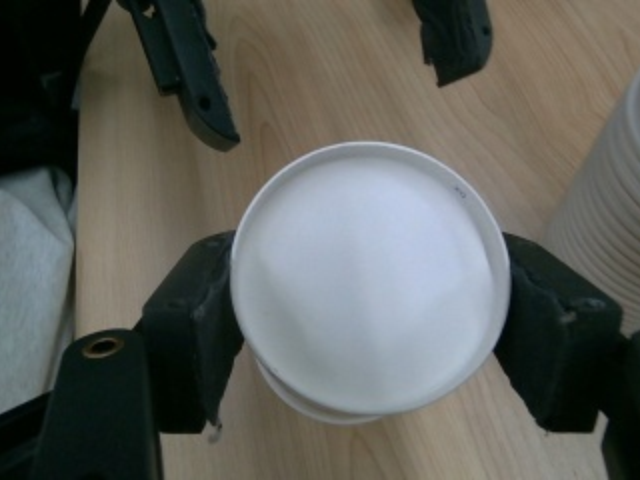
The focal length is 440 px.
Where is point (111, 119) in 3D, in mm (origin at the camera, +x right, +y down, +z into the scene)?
(-144, -84, 301)

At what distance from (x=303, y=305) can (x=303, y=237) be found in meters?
0.012

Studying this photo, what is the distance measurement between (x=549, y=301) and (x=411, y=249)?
23mm

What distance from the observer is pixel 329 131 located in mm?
263

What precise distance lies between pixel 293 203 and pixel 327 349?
26mm

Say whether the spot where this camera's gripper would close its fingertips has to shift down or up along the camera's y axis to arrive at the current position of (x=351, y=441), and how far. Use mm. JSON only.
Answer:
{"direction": "down", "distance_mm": 78}

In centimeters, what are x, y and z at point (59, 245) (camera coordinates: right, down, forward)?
(-15.7, 0.3, 26.2)

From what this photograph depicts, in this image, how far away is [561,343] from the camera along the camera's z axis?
6.7 centimetres

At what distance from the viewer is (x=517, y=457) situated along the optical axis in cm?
16.9

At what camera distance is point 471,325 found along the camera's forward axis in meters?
0.070

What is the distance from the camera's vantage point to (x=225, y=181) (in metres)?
0.259

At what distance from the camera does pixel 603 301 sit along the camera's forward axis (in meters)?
0.068

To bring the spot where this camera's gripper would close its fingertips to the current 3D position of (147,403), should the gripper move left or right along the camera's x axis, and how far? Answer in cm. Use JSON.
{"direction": "left", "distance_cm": 3.3}

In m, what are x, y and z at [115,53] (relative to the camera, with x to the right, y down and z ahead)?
(-0.158, -0.144, 0.335)

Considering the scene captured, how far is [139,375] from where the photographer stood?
0.198 feet

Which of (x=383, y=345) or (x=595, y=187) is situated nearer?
(x=383, y=345)

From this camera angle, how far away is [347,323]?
0.070 m

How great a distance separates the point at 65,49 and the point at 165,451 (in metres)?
0.293

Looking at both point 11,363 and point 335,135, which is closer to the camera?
point 11,363

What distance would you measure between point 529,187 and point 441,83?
98 millimetres

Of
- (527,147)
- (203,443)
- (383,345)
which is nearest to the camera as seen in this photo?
(383,345)

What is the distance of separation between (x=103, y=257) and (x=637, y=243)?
0.821ft

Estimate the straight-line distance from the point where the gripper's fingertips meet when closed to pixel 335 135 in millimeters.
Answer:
164

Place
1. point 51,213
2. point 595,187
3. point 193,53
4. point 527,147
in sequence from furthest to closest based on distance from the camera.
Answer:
point 51,213 → point 527,147 → point 595,187 → point 193,53

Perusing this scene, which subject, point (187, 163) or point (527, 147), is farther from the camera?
point (187, 163)

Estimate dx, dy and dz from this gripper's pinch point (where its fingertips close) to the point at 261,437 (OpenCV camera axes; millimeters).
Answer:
(-36, 79, 77)

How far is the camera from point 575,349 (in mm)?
67
